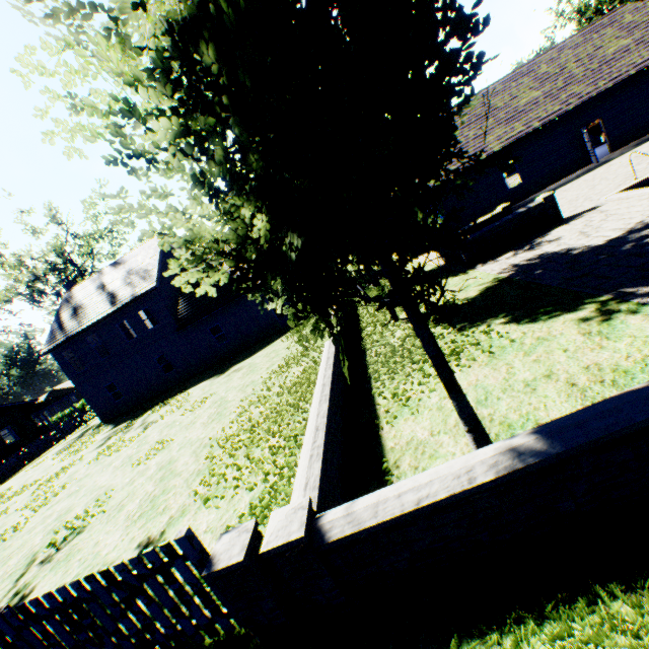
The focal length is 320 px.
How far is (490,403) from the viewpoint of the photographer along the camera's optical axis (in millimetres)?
4645

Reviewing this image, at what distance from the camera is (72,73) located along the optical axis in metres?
2.45

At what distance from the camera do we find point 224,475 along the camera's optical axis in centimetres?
679

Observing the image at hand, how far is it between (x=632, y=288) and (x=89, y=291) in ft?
108

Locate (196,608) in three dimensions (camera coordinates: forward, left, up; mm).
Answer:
(3303, 1306, -2895)

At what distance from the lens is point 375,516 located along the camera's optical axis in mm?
2799

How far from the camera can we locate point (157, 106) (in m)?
2.46

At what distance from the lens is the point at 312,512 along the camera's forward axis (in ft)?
10.4

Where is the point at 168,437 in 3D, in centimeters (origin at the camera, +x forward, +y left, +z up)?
(1186, 569, -413)

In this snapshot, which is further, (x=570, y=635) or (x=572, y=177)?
(x=572, y=177)

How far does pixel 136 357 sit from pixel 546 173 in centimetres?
3064

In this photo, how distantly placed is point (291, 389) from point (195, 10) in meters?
8.85

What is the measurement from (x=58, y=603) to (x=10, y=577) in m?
6.93

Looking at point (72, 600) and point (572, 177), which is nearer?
point (72, 600)

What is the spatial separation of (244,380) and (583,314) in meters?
11.9

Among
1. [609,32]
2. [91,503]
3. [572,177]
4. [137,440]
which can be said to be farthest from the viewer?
[609,32]

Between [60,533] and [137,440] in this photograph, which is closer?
[60,533]

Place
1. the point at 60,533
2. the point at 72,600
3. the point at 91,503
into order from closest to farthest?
the point at 72,600 < the point at 60,533 < the point at 91,503

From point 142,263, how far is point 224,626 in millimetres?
27295

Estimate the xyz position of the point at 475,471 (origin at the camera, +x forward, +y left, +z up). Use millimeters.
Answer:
(2680, -1244, -1210)

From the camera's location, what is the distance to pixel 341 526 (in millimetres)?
2875

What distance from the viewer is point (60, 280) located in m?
35.5

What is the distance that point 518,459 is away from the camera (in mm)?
2588
